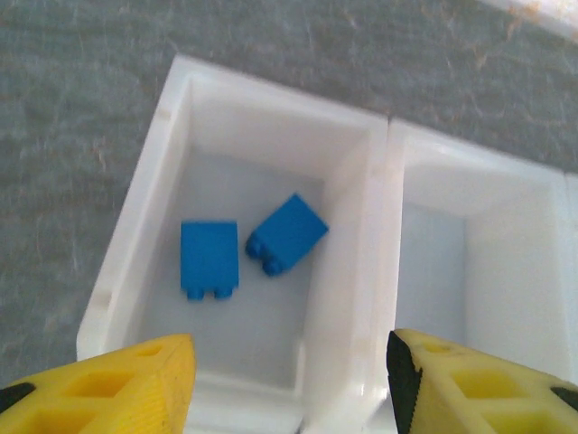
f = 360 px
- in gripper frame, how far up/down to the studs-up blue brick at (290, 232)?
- 29 millimetres down
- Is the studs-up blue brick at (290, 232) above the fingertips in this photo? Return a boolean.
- True
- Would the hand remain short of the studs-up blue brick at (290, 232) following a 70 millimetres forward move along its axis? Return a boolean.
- True
